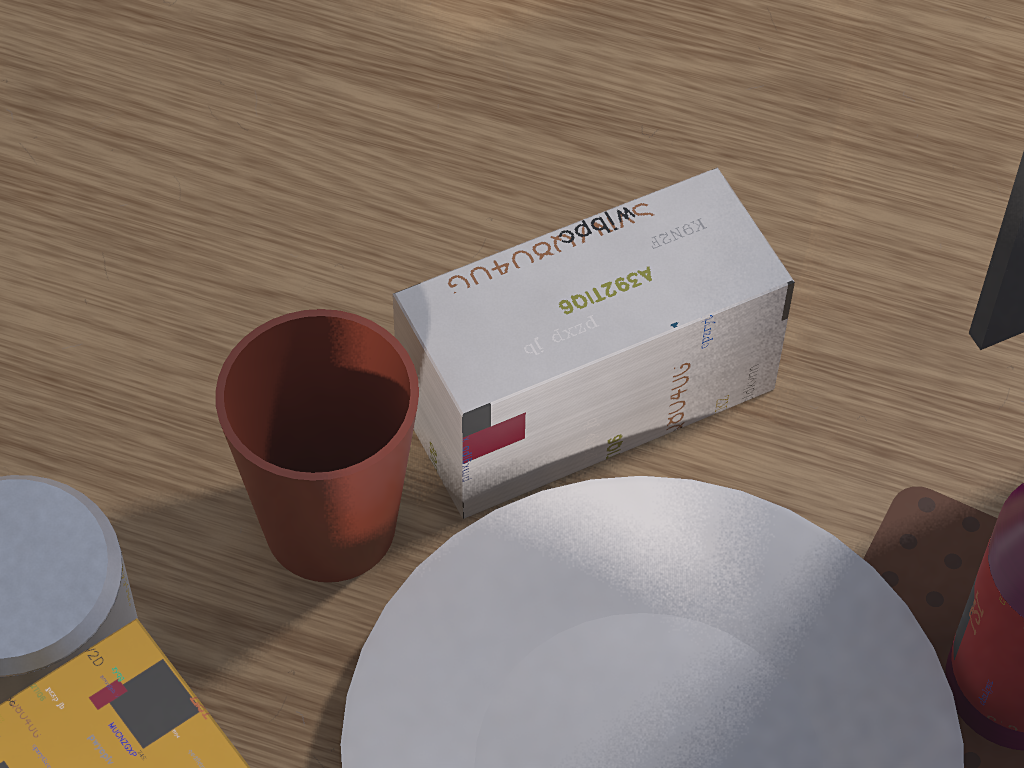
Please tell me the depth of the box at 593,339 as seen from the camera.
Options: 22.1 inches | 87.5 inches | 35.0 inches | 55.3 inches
35.0 inches
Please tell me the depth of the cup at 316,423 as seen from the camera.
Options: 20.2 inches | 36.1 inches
36.1 inches
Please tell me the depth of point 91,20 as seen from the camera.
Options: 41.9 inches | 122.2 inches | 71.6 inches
41.9 inches
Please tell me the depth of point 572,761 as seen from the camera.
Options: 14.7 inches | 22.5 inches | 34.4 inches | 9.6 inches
34.4 inches
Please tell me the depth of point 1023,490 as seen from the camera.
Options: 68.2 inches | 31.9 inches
31.9 inches
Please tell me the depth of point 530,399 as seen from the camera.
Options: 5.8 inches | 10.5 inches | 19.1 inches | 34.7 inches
34.7 inches
